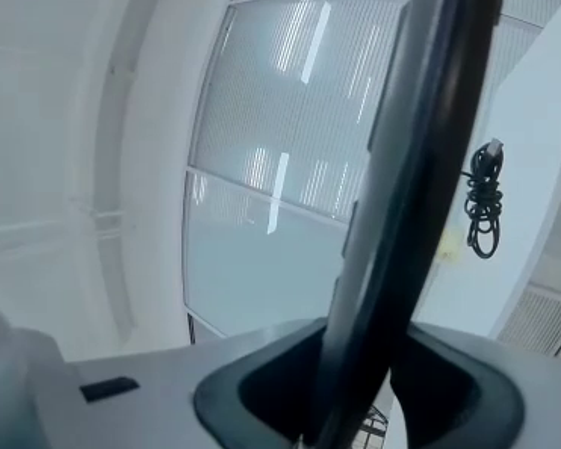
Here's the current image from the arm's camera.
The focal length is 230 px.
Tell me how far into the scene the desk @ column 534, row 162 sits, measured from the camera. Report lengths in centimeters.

17.7

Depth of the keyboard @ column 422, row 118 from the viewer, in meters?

0.053

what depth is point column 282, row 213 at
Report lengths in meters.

1.130

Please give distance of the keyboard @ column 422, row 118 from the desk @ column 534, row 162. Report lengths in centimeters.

32.8

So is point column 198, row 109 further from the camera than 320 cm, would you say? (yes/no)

no

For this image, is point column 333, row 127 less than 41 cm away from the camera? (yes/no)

no

